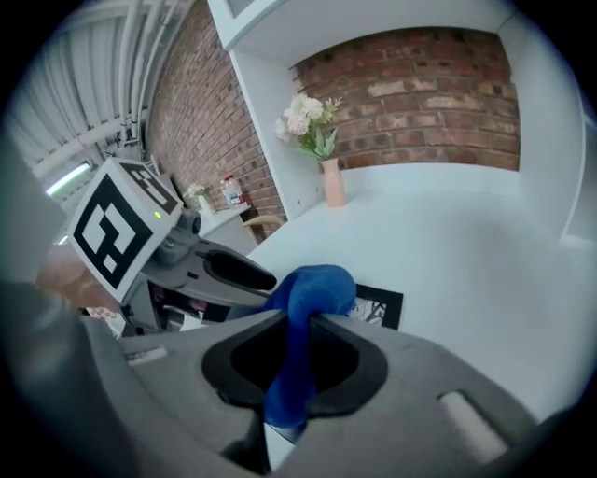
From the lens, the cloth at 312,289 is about 10.6 cm away.
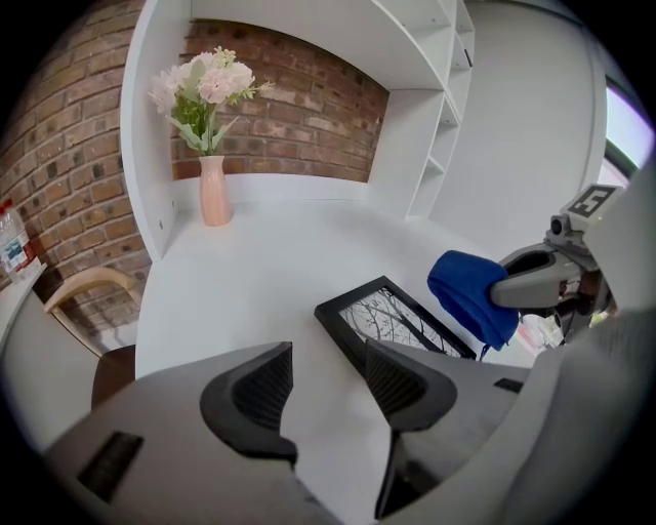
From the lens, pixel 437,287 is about 15.6 cm away.
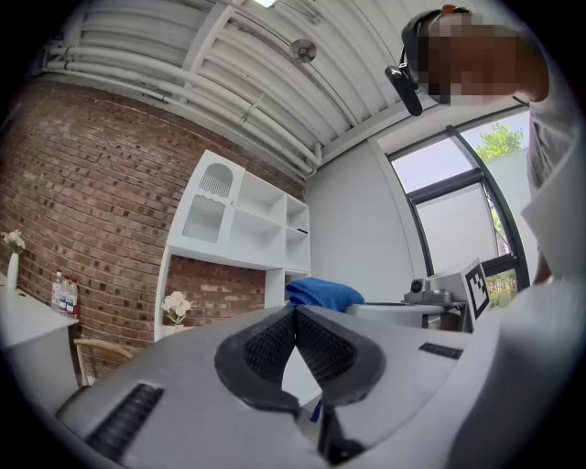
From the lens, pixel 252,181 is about 104.3 cm away.
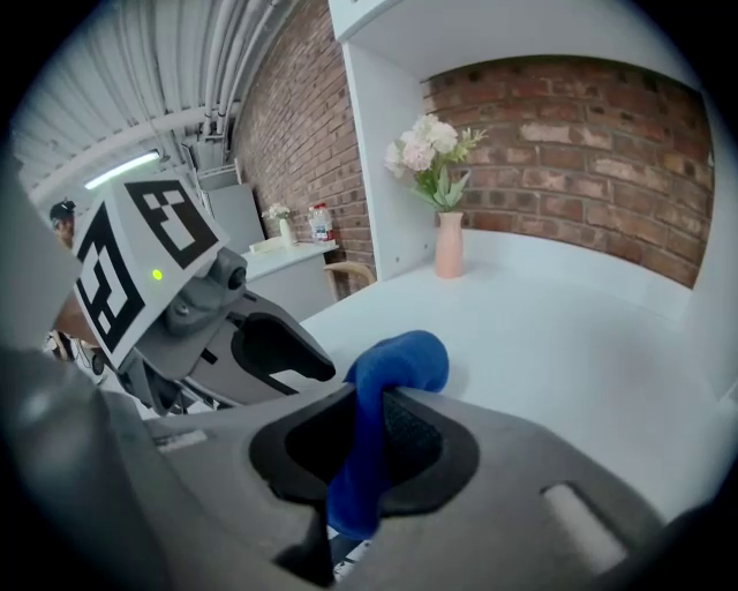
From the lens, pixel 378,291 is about 33.6 cm away.
